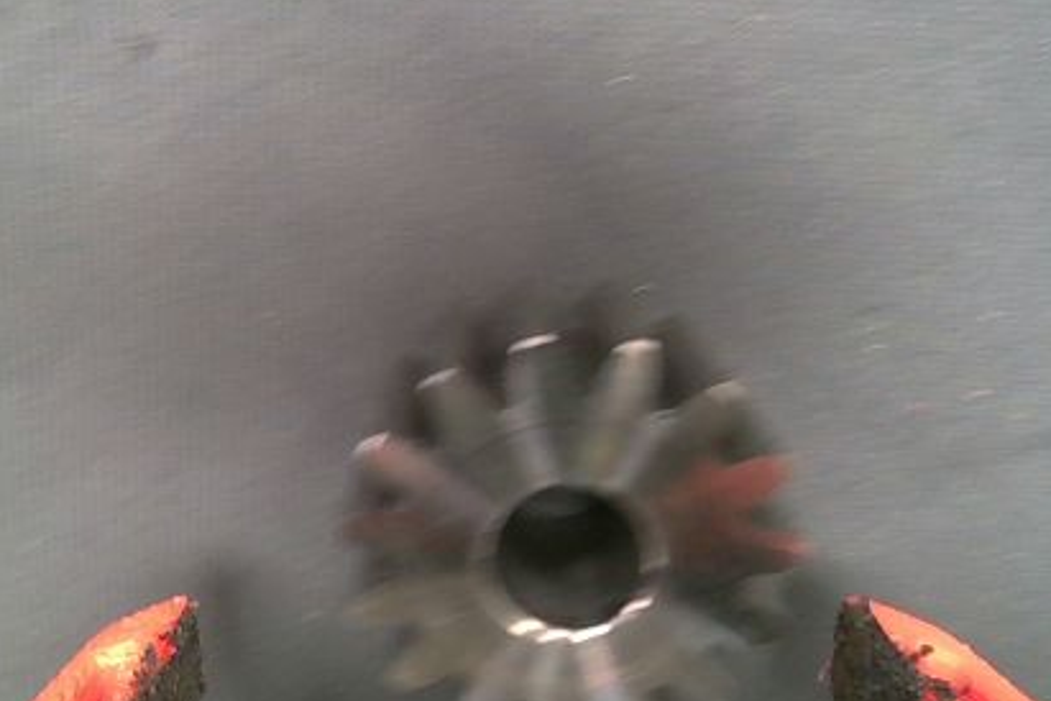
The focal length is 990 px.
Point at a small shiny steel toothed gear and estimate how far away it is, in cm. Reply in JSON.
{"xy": [604, 472], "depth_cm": 8.6}
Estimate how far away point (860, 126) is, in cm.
9.8
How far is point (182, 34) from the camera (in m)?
0.099
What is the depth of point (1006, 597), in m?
0.114
